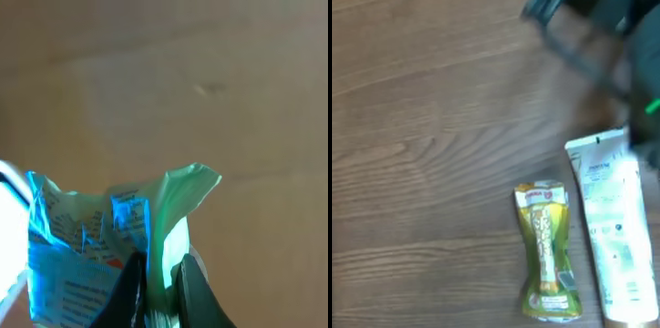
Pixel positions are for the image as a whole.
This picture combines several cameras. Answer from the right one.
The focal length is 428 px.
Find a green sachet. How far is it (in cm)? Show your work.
Location: (547, 253)
Opposite edges: (535, 181), (552, 320)
Size in the image = sqrt((552 - 535)^2 + (320 - 181)^2) = 140 px
Real size: about 13.3 cm
Depth = focal length * real size / size in the image = 428 * 13.3 / 140 = 40.7 cm
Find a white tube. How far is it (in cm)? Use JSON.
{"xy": [617, 243], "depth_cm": 41.1}
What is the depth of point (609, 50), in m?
0.495
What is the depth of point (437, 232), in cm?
49.9
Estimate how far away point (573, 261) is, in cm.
45.5
